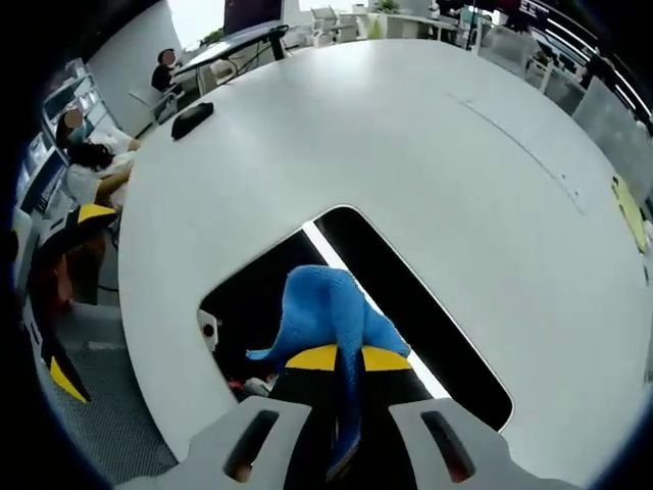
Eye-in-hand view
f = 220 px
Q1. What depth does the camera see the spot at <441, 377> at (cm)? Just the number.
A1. 11.4

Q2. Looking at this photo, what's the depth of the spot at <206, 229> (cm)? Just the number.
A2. 18.5

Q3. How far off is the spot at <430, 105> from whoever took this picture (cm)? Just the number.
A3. 24.4

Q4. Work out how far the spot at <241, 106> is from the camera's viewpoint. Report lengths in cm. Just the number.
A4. 29.2

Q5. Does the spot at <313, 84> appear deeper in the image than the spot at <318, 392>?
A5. Yep

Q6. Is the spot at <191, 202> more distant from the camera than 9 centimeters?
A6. Yep

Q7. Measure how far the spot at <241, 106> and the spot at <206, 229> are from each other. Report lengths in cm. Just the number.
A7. 26.1

